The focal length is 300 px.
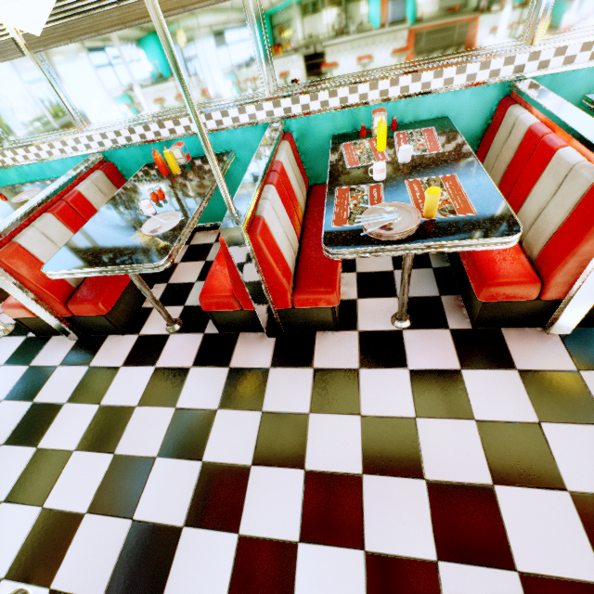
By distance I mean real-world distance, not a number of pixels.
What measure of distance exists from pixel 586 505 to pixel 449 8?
3.15 metres

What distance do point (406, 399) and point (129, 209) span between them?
260 cm

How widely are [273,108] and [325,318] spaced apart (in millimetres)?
1955

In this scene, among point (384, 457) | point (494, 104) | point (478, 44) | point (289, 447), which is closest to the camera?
point (384, 457)

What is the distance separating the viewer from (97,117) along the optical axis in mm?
2939

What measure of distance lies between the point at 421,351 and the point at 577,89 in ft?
7.97

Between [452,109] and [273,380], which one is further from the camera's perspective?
[452,109]

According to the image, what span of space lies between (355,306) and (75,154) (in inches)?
133

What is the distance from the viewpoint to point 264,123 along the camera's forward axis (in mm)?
2783

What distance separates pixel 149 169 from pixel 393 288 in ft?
8.85

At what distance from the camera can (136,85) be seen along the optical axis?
106 inches

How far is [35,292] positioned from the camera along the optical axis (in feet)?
7.98

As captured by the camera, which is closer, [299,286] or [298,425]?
[298,425]

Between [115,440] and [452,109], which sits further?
[452,109]

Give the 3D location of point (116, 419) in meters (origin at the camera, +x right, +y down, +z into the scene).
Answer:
(-1.35, 0.91, 2.22)

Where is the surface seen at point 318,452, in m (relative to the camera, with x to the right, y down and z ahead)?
(0.13, 0.95, 1.81)

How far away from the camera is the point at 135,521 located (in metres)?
1.74

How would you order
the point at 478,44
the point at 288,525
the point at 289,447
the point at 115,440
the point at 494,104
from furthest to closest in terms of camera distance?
the point at 494,104, the point at 478,44, the point at 115,440, the point at 289,447, the point at 288,525

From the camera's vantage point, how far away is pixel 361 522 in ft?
5.07

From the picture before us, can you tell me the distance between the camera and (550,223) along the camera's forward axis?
5.79 ft

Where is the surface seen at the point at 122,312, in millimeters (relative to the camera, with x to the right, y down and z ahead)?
(-1634, 144, 2789)

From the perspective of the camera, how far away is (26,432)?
229 cm

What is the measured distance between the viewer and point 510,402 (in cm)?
180
